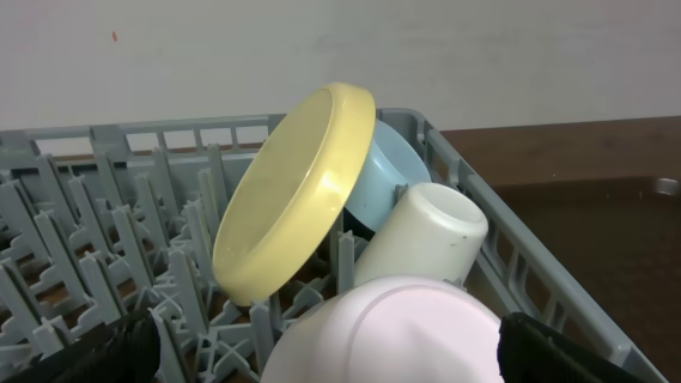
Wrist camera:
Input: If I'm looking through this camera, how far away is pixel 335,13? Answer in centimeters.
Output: about 54.1 cm
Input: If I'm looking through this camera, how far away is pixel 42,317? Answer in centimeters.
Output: about 25.3 cm
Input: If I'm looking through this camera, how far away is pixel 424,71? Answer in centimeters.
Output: about 60.1 cm
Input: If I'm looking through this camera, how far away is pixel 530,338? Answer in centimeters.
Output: about 8.3 cm
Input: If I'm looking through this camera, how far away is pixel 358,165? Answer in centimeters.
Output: about 22.3 cm
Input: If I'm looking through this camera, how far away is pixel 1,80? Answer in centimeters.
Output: about 51.6 cm
